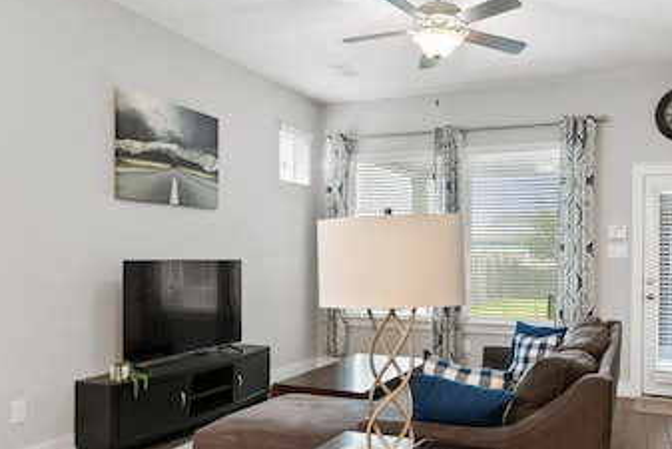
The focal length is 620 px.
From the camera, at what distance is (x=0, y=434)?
3.60m

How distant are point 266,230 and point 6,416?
9.05 ft

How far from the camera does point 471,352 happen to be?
6.10 metres

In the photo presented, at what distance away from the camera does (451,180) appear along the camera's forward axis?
612cm

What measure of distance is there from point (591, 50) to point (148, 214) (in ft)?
11.9

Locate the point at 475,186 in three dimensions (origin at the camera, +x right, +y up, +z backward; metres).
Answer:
(1.42, 0.38, -6.18)

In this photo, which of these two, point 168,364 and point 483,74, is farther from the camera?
point 483,74

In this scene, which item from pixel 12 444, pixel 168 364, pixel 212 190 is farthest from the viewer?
pixel 212 190

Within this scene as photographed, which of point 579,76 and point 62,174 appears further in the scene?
point 579,76

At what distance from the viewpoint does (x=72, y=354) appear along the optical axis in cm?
403

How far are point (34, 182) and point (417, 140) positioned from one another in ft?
12.3

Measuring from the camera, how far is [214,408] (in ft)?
14.8

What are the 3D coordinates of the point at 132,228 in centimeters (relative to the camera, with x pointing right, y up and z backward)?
(-137, -4, -448)

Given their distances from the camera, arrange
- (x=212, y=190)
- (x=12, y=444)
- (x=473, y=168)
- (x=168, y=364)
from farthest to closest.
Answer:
(x=473, y=168), (x=212, y=190), (x=168, y=364), (x=12, y=444)

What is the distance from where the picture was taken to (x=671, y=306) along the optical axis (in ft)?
17.2

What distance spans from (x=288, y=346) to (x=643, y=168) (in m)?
3.73

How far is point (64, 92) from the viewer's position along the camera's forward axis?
405cm

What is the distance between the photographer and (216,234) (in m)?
5.27

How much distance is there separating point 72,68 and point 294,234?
2.77 meters

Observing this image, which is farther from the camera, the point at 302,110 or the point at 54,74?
the point at 302,110

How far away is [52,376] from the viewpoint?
391 centimetres

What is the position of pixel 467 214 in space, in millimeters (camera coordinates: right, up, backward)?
(1340, 96, -6182)

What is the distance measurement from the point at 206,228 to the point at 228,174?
1.78 ft
